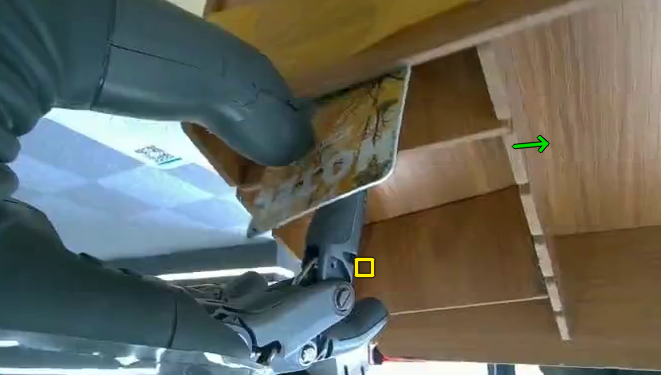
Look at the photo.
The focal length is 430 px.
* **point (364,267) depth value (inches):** 9
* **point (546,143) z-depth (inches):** 7
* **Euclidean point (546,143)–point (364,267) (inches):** 4
